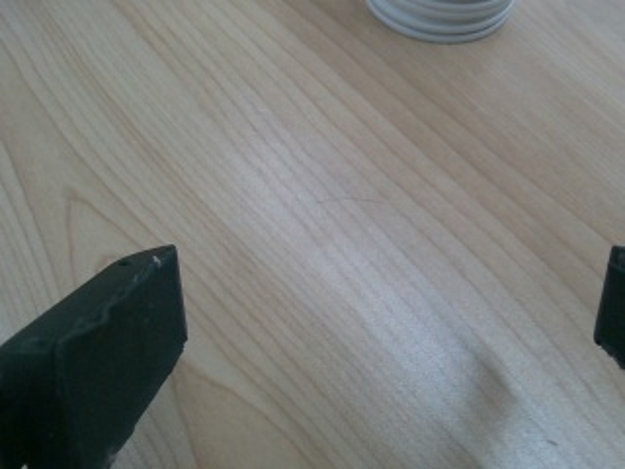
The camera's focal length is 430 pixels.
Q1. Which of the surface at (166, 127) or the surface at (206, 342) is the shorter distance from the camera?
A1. The surface at (206, 342).

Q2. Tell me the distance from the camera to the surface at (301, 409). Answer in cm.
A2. Roughly 11.8 centimetres.

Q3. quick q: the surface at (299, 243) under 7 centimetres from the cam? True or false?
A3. False

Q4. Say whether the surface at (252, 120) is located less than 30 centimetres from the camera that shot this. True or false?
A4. True

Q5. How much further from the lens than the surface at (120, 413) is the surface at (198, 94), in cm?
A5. 10.4 centimetres more distance.

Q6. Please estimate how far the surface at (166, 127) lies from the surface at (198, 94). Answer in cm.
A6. Close to 2.0 centimetres.

